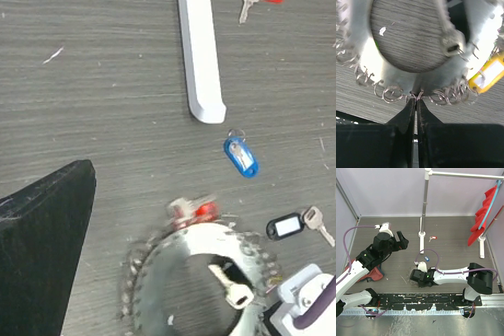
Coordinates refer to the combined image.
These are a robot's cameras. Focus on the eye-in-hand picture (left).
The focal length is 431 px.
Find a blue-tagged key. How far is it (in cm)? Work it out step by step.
Position in the image: (241, 156)
Edges: (228, 136), (254, 175)
Apparent size = √((254 - 228)² + (175 - 136)²) = 47 px
Physical size ≈ 5.1 cm
Distance = focal length · physical size / apparent size = 431 · 5.1 / 47 = 46.8 cm
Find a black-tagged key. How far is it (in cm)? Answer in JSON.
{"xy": [285, 227], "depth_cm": 46.4}
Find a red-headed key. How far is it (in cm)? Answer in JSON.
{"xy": [194, 211], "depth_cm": 42.6}
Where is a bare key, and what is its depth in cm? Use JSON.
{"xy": [229, 287], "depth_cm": 42.3}
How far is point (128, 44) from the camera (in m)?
0.433
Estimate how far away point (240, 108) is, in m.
0.472
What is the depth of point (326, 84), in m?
0.533
